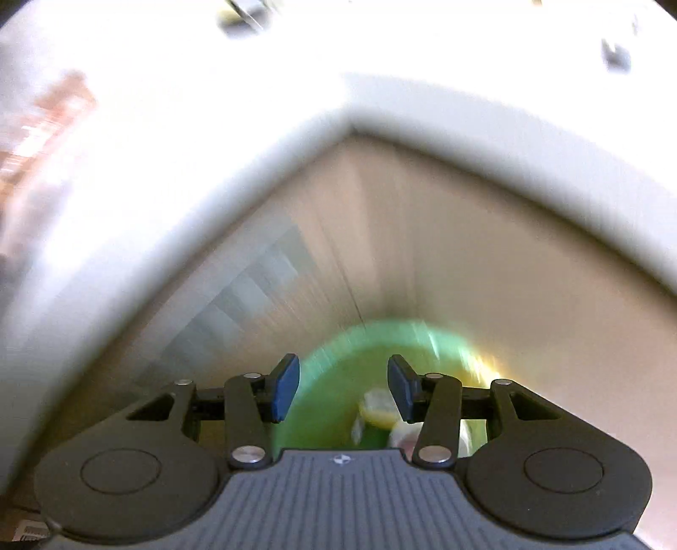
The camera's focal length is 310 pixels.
Input: am i right that point [505, 401] is further from camera than point [402, 33]
Output: No
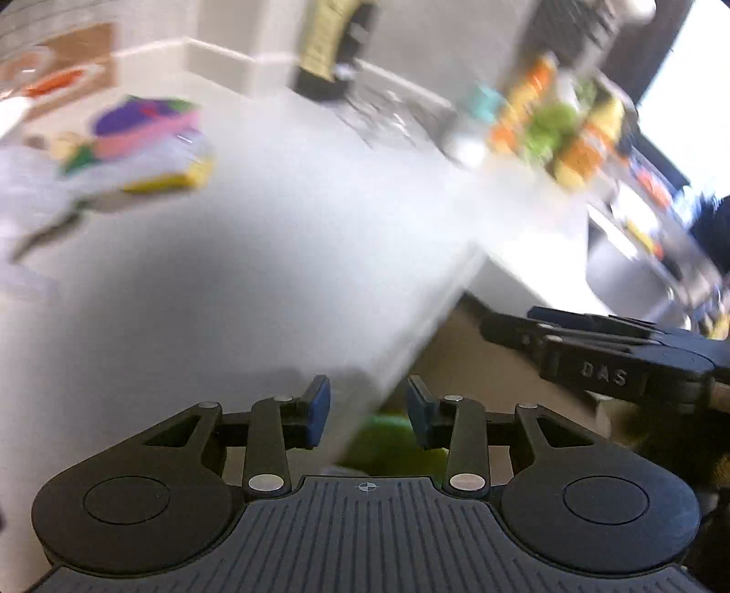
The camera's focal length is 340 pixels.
Input: am i right that the dark appliance near [332, 50] is further from camera than the white L-shaped counter near [283, 236]
Output: Yes
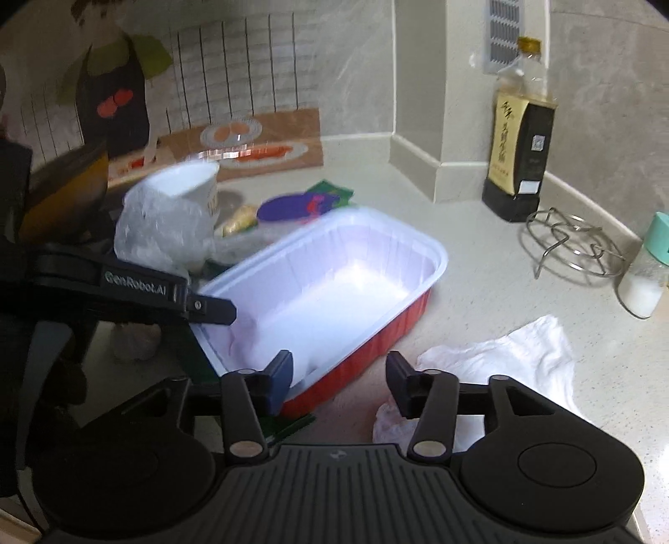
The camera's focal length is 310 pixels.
Input: am i right that point [144, 128] is further from camera than point [568, 334]
Output: Yes
